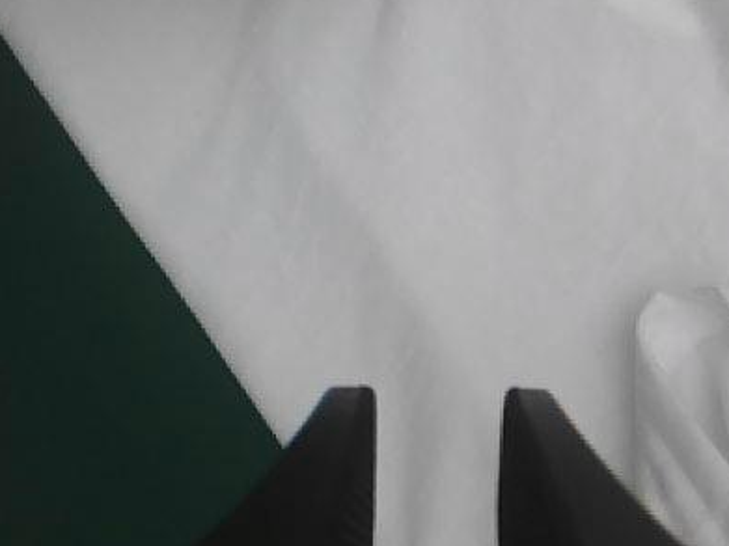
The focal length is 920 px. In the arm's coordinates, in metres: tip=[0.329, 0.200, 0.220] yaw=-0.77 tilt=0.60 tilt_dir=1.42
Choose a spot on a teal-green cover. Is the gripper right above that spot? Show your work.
Teal-green cover: pixel (2, 369)
Where the gripper would land: (615, 388)
Gap right in the picture ≈ -0.224 m
Gap up in the picture ≈ -0.004 m
Picture right, in the arm's axes = (cos(yaw), sin(yaw)) = (cos(-0.77), sin(-0.77)) = (0.718, -0.696)
Picture up, in the arm's axes = (-sin(yaw), cos(yaw)) = (0.696, 0.718)
Move = gap right × picture right + gap up × picture up = -0.224 × (0.718, -0.696) + (-0.004) × (0.696, 0.718) = (-0.164, 0.153) m
Goal = tip + move = (0.329, 0.200) + (-0.164, 0.153) = (0.165, 0.353) m
Distance to move = √((-0.164)² + 0.153²) = 0.224 m
Lined up (within 0.02 m)? 0.224 ≥ 0.02, so no
